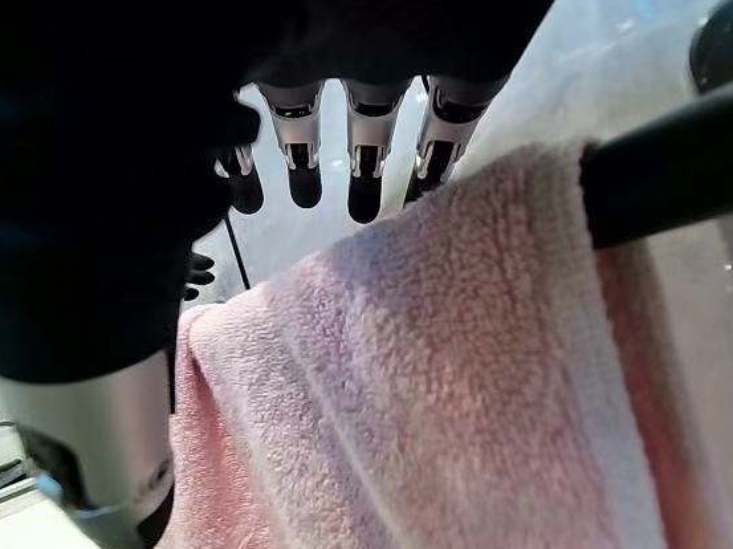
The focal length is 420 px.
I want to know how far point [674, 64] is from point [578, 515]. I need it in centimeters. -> 17 cm.
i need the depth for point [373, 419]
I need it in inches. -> 4 in.
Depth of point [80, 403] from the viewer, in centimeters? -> 6 cm.
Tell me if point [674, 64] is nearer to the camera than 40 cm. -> Yep.
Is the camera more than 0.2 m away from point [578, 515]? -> Nope.
